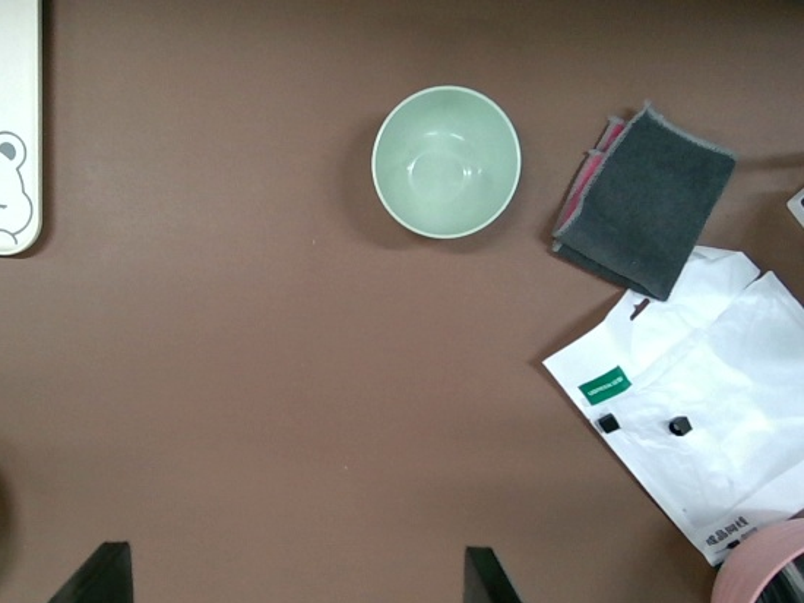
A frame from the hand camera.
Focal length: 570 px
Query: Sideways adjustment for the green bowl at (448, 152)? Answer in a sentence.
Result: The lateral move that lines the hand up with the green bowl at (448, 152) is 11 cm to the right.
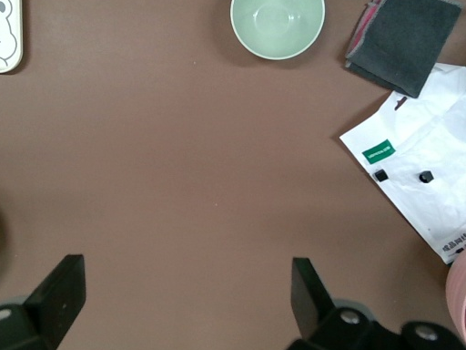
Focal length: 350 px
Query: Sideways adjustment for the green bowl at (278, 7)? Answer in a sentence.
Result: The lateral move that lines the hand up with the green bowl at (278, 7) is 10 cm to the right.
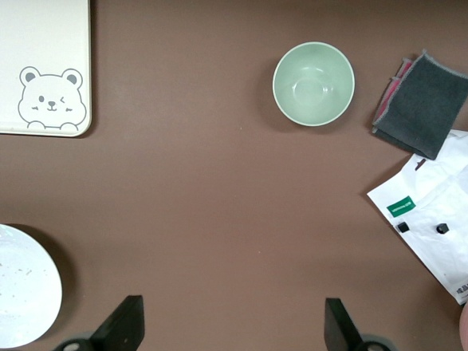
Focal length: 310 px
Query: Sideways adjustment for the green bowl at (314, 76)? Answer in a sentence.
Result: The lateral move that lines the hand up with the green bowl at (314, 76) is 11 cm to the right.
